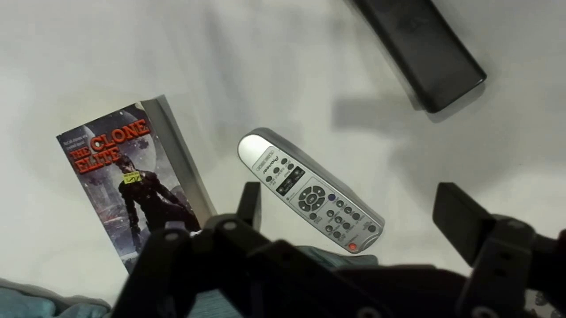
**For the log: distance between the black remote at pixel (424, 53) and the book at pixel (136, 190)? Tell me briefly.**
roughly 295 mm

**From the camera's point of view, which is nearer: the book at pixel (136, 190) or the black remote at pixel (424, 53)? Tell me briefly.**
Closer: the black remote

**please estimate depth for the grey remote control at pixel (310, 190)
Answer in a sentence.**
Its depth is about 312 mm.

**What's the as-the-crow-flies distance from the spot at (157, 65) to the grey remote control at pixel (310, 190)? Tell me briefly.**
Around 192 mm.

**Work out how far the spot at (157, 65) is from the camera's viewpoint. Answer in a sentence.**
I'd estimate 316 mm.

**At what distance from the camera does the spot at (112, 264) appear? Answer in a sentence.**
Its depth is about 385 mm.

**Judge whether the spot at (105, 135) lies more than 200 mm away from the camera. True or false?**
True.

